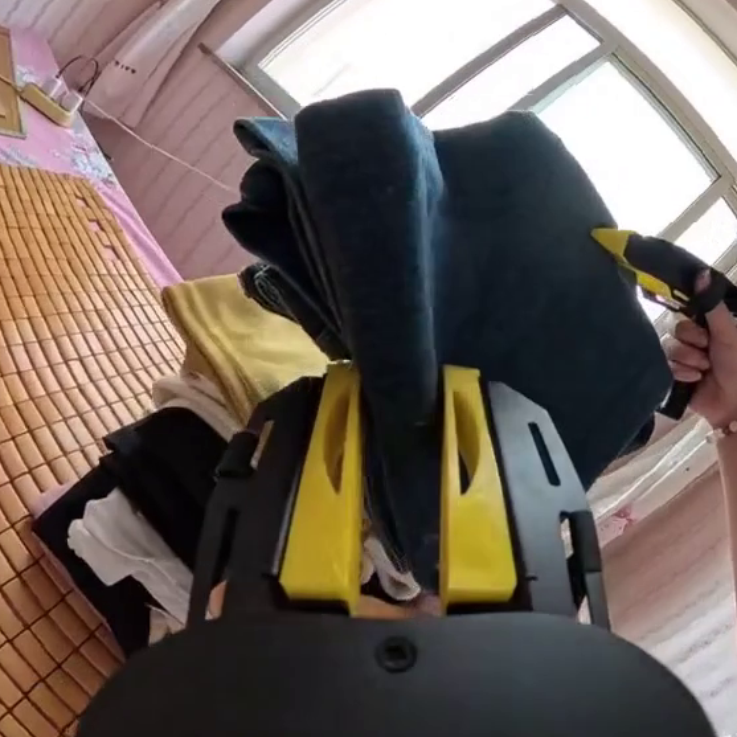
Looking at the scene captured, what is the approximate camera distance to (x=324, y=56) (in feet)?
4.282

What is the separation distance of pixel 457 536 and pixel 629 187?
5.022ft

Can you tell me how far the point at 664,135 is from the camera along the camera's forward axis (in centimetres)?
95.8

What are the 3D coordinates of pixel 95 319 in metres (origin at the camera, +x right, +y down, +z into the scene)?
(-0.442, -0.076, 0.513)

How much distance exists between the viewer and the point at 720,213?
0.933 metres

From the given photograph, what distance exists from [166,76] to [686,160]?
2.256 meters

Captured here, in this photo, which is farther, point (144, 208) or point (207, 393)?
point (144, 208)

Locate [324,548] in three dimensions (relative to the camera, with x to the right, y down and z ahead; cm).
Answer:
(-0.9, 3.5, 6.8)

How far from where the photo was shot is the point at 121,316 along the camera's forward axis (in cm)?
56.2

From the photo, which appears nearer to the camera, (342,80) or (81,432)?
(81,432)

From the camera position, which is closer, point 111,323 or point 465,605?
point 465,605

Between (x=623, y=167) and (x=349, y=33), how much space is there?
129.3 cm

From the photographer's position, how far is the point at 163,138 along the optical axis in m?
1.391

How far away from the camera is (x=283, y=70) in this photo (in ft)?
4.471

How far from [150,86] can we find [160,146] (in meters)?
0.302

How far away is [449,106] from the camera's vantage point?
3.973 ft

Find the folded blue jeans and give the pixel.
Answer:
(459, 270)

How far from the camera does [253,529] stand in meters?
0.071
